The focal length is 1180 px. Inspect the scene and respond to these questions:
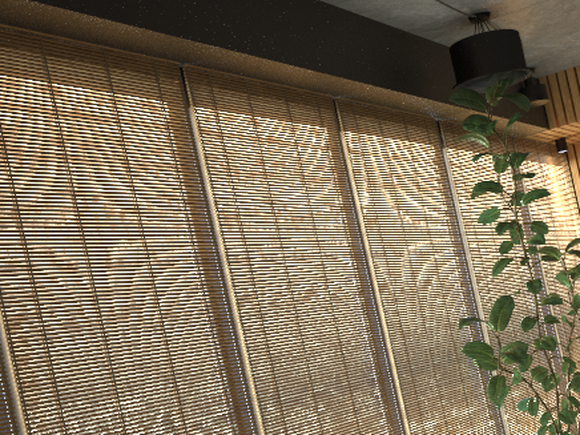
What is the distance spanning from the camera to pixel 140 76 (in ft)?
17.8

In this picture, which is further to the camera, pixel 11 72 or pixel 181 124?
pixel 181 124

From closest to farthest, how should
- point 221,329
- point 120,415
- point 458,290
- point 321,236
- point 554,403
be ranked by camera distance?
point 120,415, point 221,329, point 321,236, point 458,290, point 554,403

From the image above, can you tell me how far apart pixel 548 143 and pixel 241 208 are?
5.09 metres

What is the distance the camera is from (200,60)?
18.8 ft

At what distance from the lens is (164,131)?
547 cm

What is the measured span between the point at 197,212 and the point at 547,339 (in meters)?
3.23

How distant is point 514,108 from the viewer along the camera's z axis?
894 centimetres

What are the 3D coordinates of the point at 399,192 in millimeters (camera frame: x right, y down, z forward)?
(689, -159, 7419)

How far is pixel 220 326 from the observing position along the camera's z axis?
17.8 ft

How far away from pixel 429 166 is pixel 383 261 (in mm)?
1425

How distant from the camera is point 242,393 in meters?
5.45

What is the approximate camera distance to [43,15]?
15.5ft

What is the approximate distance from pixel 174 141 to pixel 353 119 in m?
1.84

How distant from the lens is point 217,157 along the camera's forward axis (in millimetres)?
5776

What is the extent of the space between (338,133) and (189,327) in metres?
2.07

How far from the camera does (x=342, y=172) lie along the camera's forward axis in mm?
6847

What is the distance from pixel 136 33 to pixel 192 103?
629 mm

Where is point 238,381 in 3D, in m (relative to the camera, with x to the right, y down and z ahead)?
(-0.23, 0.75, 5.44)

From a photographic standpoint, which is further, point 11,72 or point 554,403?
point 554,403

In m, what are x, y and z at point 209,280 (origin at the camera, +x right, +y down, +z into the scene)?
(-0.36, 0.29, 5.46)

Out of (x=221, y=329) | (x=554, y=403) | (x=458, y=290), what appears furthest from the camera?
(x=554, y=403)
